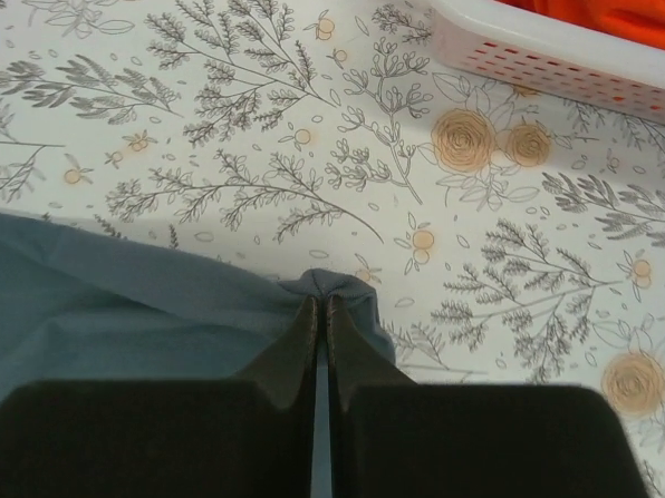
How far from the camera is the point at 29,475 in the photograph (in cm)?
3.0

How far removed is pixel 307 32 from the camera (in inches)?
10.32

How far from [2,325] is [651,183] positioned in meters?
0.382

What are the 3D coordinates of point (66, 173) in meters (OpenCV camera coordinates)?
(-0.153, -0.044, 0.248)

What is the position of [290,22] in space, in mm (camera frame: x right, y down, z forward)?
(-25, -136, 262)

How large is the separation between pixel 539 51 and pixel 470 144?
10.3 cm

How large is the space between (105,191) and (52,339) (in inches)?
3.38

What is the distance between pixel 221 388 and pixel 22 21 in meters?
0.311

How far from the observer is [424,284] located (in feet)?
0.854

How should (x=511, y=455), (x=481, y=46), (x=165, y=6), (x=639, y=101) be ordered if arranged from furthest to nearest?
1. (x=165, y=6)
2. (x=639, y=101)
3. (x=481, y=46)
4. (x=511, y=455)

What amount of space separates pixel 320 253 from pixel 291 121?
0.262ft

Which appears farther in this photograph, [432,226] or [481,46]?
[432,226]

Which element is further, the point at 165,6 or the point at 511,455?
the point at 165,6

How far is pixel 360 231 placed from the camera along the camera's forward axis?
0.850 feet

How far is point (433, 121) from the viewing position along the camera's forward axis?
26.5 cm

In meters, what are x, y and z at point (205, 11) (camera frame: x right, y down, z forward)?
(-0.075, -0.142, 0.258)

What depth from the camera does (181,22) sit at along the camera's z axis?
25.7 centimetres

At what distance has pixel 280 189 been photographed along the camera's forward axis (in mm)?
257

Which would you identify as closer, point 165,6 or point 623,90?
point 623,90

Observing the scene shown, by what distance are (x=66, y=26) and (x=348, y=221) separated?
0.201m

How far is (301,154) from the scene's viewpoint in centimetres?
25.9

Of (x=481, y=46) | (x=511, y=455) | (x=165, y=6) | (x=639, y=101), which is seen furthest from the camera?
(x=165, y=6)

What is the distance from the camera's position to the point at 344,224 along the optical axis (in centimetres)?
25.9
